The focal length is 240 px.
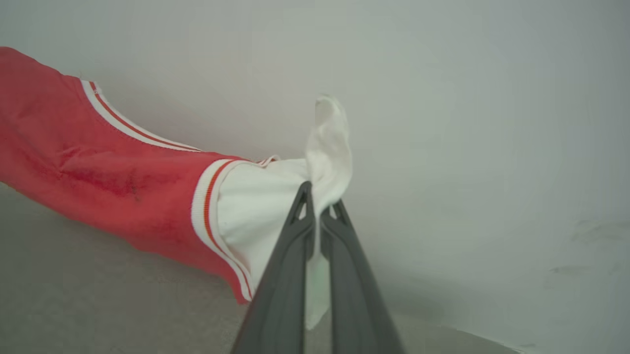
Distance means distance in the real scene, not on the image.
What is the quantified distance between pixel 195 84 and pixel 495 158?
380mm

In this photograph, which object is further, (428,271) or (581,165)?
(428,271)

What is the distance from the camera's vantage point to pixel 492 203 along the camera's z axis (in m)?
0.33

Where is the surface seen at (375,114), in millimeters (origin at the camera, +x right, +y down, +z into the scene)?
(73, -70, 281)

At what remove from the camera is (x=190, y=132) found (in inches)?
13.27

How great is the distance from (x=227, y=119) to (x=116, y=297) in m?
0.23

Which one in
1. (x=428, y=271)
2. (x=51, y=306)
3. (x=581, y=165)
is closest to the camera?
(x=51, y=306)

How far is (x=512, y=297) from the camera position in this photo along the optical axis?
0.36 m

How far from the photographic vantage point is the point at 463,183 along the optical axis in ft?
1.04

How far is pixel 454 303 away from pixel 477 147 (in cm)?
27.9

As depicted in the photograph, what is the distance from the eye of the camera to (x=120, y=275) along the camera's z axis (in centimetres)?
25.3

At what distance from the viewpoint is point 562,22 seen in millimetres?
201

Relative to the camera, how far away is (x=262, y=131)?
1.041ft

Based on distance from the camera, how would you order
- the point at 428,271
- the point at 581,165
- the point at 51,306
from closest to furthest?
the point at 51,306, the point at 581,165, the point at 428,271

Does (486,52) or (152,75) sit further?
(152,75)

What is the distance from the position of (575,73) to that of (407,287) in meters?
0.36

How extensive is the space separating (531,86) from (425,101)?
0.10 m

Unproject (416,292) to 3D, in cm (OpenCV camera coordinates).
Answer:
(17.8, 20.6, 40.9)

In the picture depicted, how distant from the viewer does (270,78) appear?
10.84 inches

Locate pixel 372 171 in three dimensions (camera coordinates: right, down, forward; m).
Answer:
(0.080, -0.004, 0.329)

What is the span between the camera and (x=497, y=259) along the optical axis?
14.96 inches

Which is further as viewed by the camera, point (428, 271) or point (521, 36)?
point (428, 271)

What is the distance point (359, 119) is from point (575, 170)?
27.7 cm
